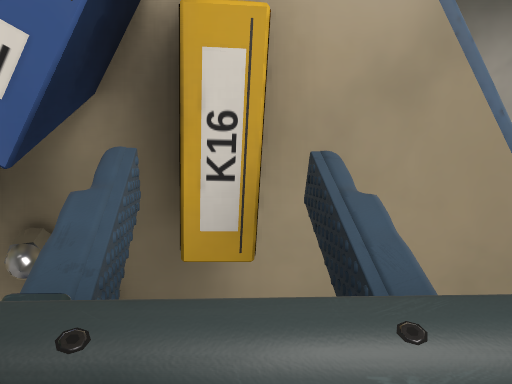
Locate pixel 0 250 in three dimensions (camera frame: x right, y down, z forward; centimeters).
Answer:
(-15.1, 3.4, 28.0)

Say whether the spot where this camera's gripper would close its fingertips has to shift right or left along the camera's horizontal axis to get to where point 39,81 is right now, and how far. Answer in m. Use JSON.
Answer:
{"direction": "left", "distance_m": 0.050}

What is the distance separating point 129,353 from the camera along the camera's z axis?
6.7cm

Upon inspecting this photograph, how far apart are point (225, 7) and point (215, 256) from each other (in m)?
0.10

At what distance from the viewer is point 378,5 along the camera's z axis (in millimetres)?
249

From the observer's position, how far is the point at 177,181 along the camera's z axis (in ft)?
0.90

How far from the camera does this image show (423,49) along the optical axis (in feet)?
0.85

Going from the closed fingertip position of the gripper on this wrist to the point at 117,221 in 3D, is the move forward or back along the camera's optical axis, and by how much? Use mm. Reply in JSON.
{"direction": "back", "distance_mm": 42}

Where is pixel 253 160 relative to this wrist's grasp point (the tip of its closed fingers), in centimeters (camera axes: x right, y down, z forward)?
(1.0, -0.6, 1.6)

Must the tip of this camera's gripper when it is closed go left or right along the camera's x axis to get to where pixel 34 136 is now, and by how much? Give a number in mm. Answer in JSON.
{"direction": "left", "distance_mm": 60}

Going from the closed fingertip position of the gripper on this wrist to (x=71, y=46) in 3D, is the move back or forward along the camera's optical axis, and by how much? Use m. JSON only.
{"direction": "back", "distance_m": 0.026}

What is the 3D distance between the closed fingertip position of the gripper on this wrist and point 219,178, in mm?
17

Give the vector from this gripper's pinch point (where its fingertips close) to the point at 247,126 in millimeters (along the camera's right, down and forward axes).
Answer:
(8, -18, 10)

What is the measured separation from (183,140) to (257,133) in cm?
2.7

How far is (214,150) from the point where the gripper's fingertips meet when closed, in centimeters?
1.6

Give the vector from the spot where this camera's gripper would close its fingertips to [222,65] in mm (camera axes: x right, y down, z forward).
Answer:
(-1, -38, 1)

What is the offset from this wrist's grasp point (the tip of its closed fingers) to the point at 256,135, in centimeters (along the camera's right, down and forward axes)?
(1.1, -1.5, 1.2)

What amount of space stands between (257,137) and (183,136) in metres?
0.03

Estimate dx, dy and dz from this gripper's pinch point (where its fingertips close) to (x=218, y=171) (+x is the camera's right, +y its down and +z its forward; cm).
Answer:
(-0.3, -0.2, 1.6)

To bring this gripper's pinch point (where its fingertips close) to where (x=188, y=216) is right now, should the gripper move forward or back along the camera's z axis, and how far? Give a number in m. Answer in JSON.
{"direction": "forward", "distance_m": 0.022}
